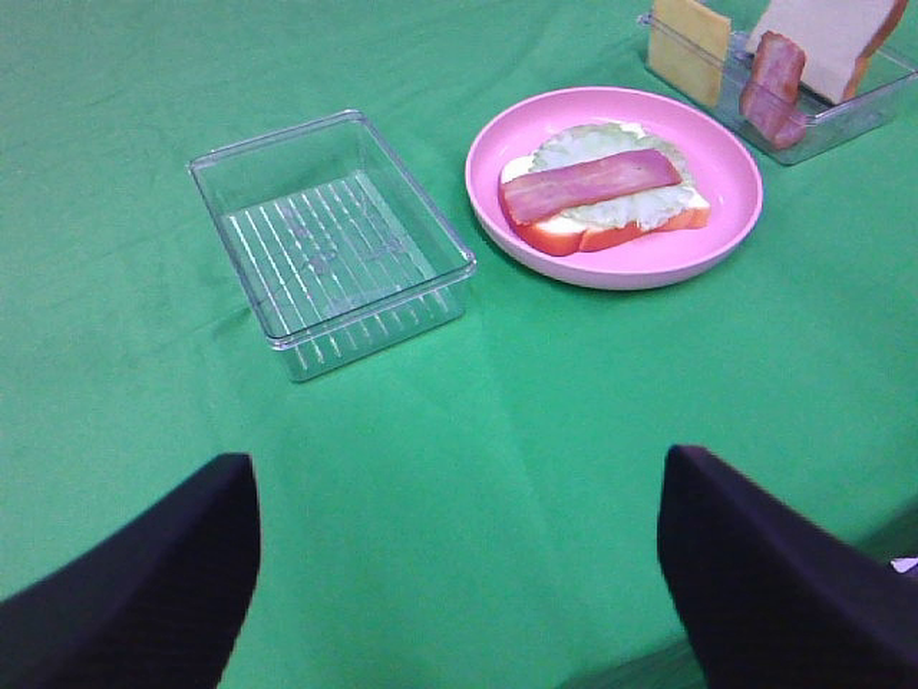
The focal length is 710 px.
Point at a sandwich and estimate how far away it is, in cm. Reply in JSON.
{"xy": [604, 185], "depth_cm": 50.3}
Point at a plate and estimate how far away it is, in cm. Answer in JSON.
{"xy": [661, 259], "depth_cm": 49.4}
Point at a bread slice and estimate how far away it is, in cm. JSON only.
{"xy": [839, 32], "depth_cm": 58.9}
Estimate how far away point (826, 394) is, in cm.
42.4
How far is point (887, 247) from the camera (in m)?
0.503
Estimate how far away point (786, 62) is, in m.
0.513
